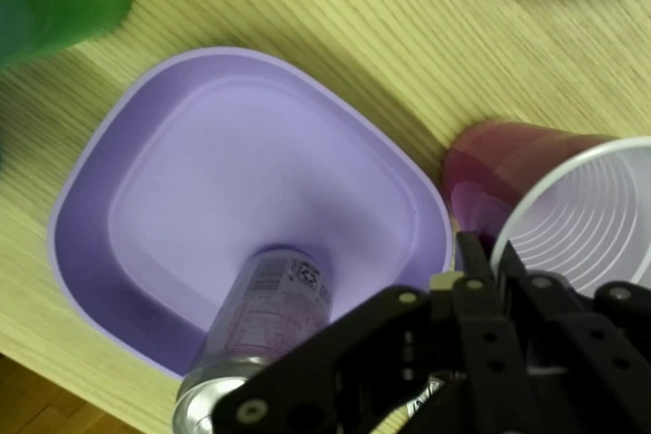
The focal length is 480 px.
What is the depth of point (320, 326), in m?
0.232
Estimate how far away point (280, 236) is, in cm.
27.3
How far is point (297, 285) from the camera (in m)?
0.238
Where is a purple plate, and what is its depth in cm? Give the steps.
Pixel: (261, 152)
Endpoints: (51, 264), (388, 139)
Span in pixels = √((388 - 51)² + (264 - 139)²) = 359 px
Actual span ≈ 18.0 cm
Distance from the camera = focal length · actual span / span in pixels = 480 · 18.0 / 359 = 24.1 cm
